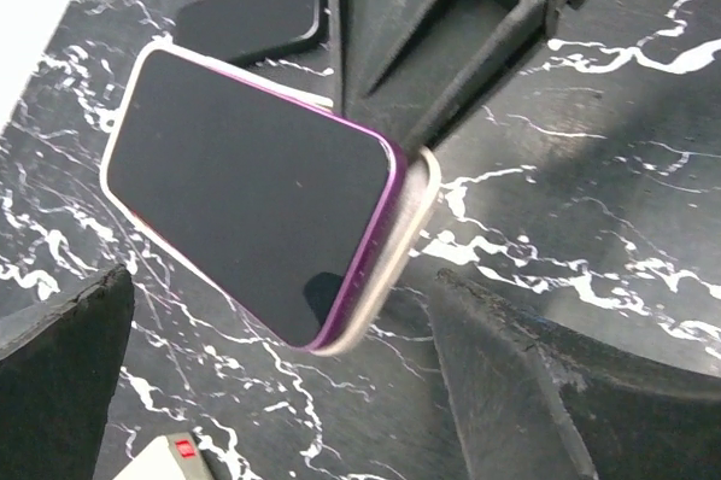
Estimate how far from the lens the purple-edged phone is. [m]

Approximately 0.180m.

distance left right from fingers to the purple-edged phone? [m]

0.011m left.

